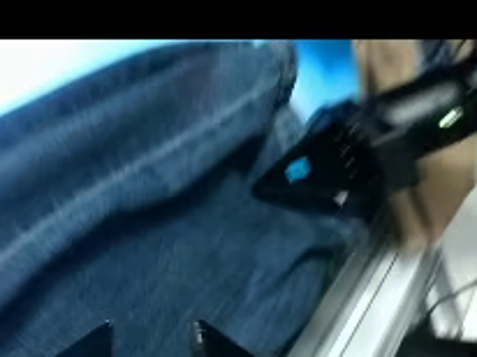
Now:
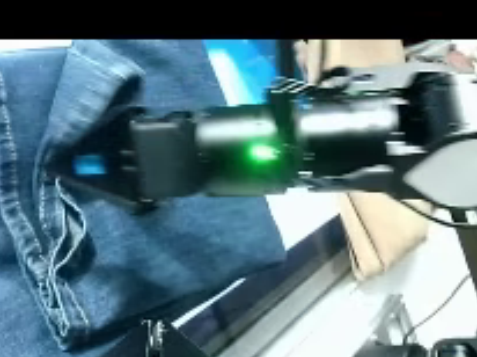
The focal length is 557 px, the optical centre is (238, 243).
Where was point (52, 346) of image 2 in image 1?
out of view
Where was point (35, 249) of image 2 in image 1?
out of view
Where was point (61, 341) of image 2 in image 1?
out of view
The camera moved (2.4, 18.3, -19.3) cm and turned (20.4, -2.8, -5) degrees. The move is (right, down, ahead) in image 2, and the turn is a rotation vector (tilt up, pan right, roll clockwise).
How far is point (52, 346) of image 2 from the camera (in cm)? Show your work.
In image 1: out of view, so can't triangulate
Estimated depth ~ 36.9 cm
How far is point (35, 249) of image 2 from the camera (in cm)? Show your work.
In image 1: out of view, so can't triangulate
Estimated depth ~ 37.3 cm
